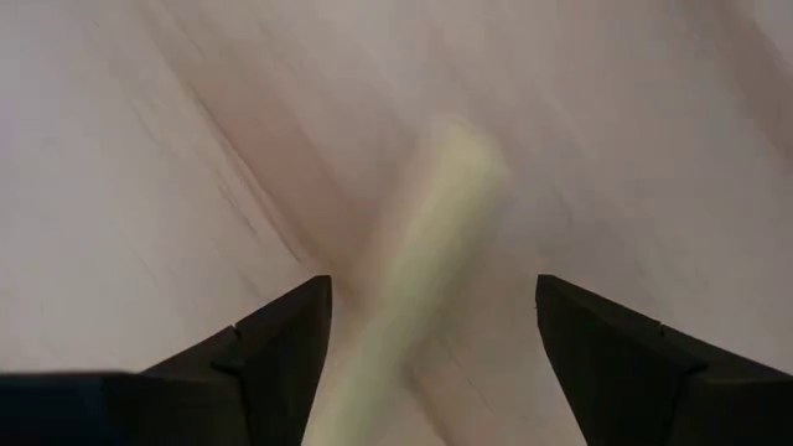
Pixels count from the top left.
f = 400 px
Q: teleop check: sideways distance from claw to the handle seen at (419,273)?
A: 4mm left
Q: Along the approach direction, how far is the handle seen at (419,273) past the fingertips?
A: About 12mm
